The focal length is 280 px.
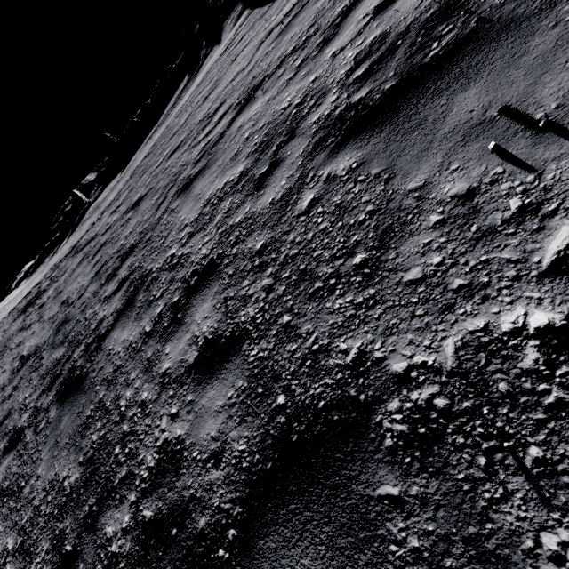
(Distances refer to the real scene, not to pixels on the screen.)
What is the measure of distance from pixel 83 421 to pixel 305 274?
3666 millimetres

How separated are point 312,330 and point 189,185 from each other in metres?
4.65

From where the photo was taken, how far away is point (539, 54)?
1.51m

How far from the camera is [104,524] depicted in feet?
7.75

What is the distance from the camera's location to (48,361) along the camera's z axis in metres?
6.79

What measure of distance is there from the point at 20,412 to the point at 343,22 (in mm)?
9437

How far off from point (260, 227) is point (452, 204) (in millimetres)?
1652

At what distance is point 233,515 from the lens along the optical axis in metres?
1.57

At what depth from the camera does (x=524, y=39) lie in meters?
1.61

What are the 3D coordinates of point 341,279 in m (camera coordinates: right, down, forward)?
(0.36, -0.03, 1.76)

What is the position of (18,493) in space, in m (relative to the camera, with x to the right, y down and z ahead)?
(-3.86, 3.04, 4.13)

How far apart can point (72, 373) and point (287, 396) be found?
200 inches

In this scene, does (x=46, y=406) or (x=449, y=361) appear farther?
(x=46, y=406)

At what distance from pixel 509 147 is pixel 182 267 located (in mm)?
3336

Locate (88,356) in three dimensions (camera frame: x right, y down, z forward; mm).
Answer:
(-3305, 1207, 4797)

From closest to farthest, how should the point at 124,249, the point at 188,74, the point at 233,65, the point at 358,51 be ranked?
the point at 358,51 < the point at 124,249 < the point at 233,65 < the point at 188,74

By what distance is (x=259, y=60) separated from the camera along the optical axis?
21.2 ft

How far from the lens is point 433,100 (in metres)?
1.88

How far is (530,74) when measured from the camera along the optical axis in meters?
1.49

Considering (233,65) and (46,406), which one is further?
(233,65)

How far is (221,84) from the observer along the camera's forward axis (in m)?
8.59

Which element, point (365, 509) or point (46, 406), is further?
point (46, 406)

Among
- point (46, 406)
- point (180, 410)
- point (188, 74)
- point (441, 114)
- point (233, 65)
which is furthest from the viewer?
point (188, 74)
